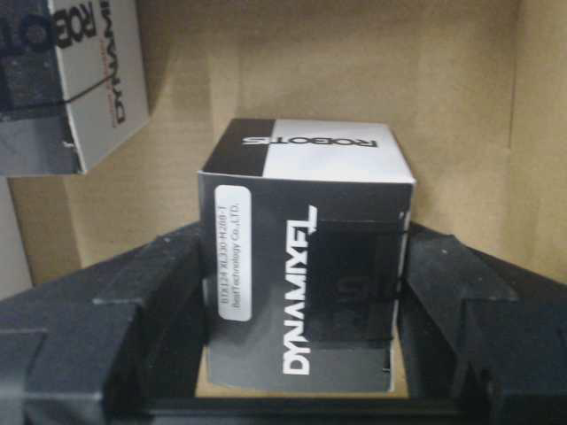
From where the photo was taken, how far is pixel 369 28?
16.3 cm

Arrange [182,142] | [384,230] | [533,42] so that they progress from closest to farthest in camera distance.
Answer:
[384,230]
[533,42]
[182,142]

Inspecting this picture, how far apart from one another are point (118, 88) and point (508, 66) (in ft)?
0.356

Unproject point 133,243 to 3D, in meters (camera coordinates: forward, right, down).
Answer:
(0.197, -0.050, 0.008)

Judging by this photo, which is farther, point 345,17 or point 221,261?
point 345,17

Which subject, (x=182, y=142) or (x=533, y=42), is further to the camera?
(x=182, y=142)

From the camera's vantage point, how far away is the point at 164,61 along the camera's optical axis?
17.2 cm

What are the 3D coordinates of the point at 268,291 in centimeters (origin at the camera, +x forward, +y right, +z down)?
(13.1, -0.2, 1.6)

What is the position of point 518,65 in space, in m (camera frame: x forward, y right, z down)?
(0.162, 0.067, -0.044)

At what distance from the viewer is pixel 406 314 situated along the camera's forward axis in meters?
0.130

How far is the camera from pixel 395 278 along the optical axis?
12.8 centimetres

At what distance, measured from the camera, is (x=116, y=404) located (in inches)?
3.19

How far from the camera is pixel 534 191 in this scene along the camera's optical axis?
15.2 cm

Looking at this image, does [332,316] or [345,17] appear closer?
[332,316]

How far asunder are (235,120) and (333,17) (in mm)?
40

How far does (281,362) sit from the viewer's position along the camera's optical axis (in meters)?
0.139

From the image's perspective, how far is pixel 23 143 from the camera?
0.128 metres

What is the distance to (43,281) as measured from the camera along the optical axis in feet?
0.672

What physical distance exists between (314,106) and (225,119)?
0.090ft

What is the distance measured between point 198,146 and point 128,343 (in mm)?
102

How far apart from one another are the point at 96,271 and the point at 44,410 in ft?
0.104

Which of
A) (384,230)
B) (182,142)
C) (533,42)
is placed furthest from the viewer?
(182,142)
